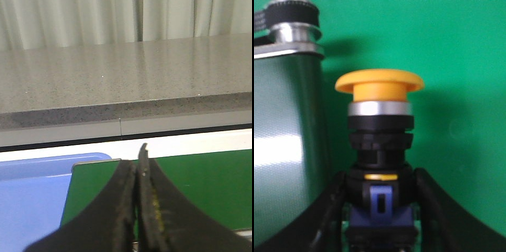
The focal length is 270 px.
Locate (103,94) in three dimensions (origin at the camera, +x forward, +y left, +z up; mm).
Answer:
(624, 53, 73)

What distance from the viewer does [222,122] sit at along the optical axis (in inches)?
24.11

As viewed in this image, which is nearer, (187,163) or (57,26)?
(187,163)

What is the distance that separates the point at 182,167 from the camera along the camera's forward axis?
16.05 inches

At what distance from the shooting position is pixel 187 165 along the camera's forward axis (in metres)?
0.41

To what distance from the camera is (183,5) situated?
1.04 metres

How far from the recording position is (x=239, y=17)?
111.0 cm

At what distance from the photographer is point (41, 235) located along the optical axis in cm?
40.9

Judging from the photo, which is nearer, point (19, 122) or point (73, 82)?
point (19, 122)

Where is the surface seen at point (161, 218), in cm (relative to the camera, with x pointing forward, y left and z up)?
(7.1, -0.9, -2.4)

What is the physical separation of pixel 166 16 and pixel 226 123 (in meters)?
0.64

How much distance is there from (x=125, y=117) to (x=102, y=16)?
632 mm

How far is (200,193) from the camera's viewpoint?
1.176ft

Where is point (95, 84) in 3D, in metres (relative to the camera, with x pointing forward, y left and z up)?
(0.688, 0.077, 0.107)

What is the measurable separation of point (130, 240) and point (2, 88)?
0.72 meters

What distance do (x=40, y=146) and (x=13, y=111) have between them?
0.10 metres

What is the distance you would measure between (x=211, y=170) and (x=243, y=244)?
35.2 cm

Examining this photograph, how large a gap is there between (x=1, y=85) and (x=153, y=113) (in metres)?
0.42

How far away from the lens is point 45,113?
577mm

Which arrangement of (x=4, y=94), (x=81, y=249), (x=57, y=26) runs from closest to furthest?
(x=81, y=249)
(x=4, y=94)
(x=57, y=26)

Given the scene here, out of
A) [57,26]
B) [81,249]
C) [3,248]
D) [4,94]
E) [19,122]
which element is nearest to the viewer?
[81,249]

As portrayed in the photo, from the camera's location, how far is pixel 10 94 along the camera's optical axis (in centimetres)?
66.3

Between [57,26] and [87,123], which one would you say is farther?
[57,26]
